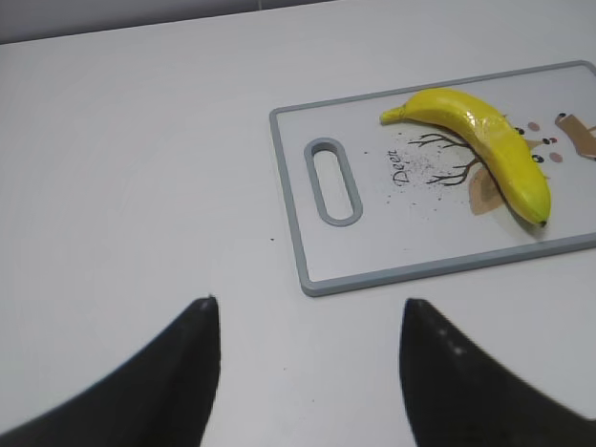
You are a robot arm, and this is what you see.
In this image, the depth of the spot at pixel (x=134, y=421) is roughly 6.8 cm.
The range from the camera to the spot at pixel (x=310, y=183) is 43.8 cm.
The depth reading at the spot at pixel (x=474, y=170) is 43.3 cm.
